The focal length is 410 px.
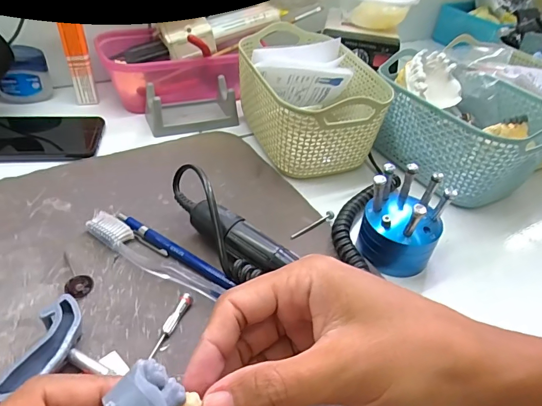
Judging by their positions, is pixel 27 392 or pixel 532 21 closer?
pixel 27 392

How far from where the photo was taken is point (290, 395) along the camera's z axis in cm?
15.0

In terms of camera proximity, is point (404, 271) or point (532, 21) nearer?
point (404, 271)

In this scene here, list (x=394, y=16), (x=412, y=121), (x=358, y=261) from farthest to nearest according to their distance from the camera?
(x=394, y=16), (x=412, y=121), (x=358, y=261)

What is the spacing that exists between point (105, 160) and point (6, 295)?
0.163 meters

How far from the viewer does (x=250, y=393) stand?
0.152 m

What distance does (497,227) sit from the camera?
14.81 inches

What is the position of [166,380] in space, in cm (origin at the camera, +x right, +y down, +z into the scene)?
(-4.0, 6.8, 15.6)

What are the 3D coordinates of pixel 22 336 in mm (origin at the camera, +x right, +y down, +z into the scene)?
(-152, 82, 250)

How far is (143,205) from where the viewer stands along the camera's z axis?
0.351 meters

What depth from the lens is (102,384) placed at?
159 millimetres

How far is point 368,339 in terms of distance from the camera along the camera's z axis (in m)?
0.159

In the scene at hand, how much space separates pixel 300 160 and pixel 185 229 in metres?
0.122

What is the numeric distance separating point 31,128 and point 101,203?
0.726ft

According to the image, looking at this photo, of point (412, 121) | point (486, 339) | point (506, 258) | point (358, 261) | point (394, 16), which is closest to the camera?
point (486, 339)

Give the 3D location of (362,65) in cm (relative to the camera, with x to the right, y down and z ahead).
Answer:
(9.3, -14.0, 41.7)

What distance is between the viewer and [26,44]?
1.470 ft

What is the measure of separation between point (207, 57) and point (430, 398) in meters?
0.409

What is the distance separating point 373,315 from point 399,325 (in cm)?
1.1

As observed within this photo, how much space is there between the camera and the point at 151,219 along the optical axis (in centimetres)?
34.1

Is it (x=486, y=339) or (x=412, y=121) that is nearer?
(x=486, y=339)

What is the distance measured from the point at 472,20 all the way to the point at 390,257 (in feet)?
1.937

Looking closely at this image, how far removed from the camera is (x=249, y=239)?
0.962ft
